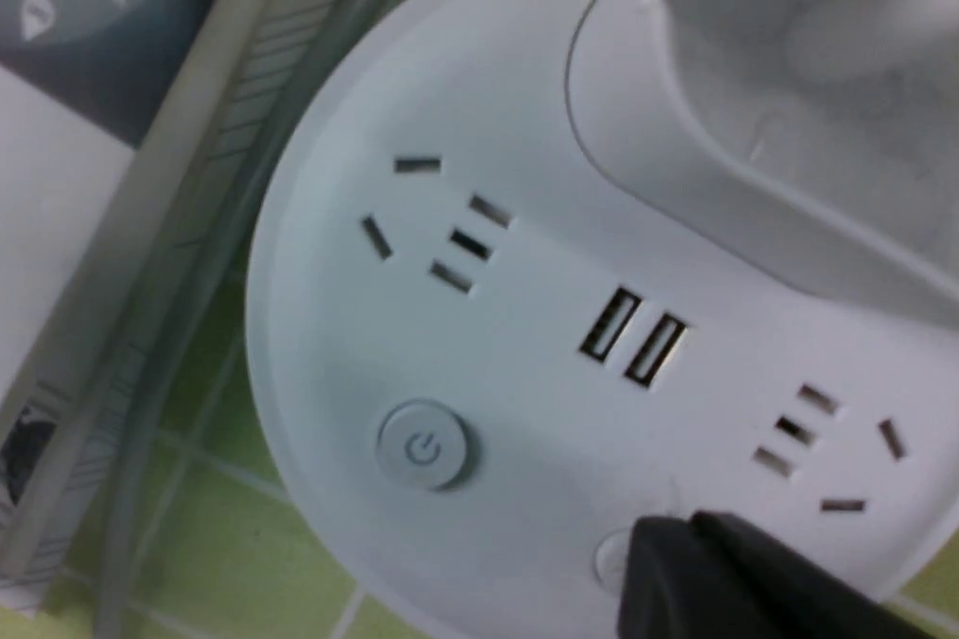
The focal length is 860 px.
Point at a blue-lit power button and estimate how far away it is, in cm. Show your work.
Pixel: (420, 444)
Endpoints: (379, 432), (466, 456)
Span in the image = √((466 - 379)² + (456 - 432)²) = 90 px
Physical span ≈ 1.6 cm
Distance = focal length × physical span / span in the image = 860 × 1.6 / 90 = 15.3 cm
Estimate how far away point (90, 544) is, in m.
0.194
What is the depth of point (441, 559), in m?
0.156
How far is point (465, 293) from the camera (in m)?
0.145
